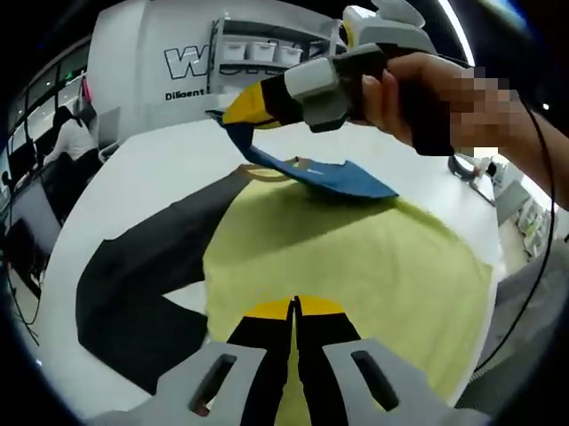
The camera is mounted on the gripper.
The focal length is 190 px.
Query: How much distance separates the camera from the garment at (356, 257)?
Result: 7.5 in
Query: Between the surface at (400, 169) and the surface at (257, 272), which is nearer the lens?
Result: the surface at (257, 272)
Query: Camera-to-surface at (188, 155) range?
Result: 15.6 in
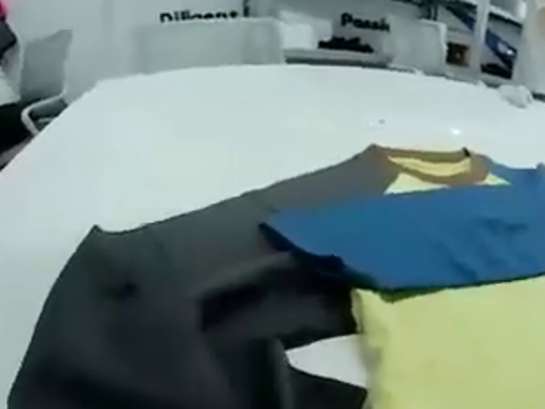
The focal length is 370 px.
Query: How much distance separates the camera from the brown collar at (430, 166)?
Result: 13.2 in
Query: Between the blue sleeve at (450, 230) and the white counter at (162, 141), which is nearer the lens?
Result: the blue sleeve
Query: Camera-to-surface at (385, 180) range?
Result: 11.7 in
